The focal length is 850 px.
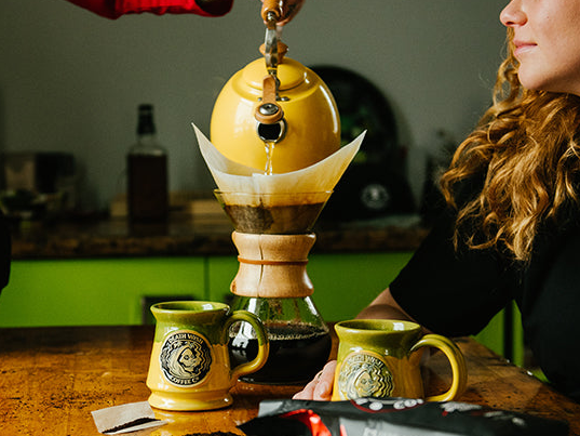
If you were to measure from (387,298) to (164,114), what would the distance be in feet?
5.02

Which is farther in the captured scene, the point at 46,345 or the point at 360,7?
the point at 360,7

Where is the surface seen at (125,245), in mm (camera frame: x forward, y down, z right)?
(2127, 69, -416)

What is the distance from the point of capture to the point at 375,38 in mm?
2736

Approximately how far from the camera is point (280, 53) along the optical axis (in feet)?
3.44

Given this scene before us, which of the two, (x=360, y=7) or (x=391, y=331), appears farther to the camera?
(x=360, y=7)

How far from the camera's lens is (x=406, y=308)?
50.8 inches

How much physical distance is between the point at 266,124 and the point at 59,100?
1.75 meters

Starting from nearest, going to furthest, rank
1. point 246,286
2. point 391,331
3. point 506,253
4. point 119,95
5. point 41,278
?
point 391,331, point 246,286, point 506,253, point 41,278, point 119,95

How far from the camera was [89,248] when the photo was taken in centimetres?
212

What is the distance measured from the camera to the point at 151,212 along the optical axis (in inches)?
96.2

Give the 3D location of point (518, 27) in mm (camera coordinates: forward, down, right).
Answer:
(1193, -258, 308)

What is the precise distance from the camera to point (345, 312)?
2.26 metres

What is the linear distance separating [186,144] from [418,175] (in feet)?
2.44

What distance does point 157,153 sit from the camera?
248cm

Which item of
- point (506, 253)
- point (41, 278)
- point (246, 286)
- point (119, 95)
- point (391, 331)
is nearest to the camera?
point (391, 331)

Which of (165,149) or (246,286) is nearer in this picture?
(246,286)

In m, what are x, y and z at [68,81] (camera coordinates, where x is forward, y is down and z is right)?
(2.61, -0.43, -0.69)

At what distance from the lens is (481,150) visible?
4.52 feet

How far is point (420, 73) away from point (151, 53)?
0.86 m

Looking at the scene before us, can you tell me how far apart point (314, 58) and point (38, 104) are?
34.9 inches

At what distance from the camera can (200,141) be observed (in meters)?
1.06

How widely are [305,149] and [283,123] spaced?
42 millimetres
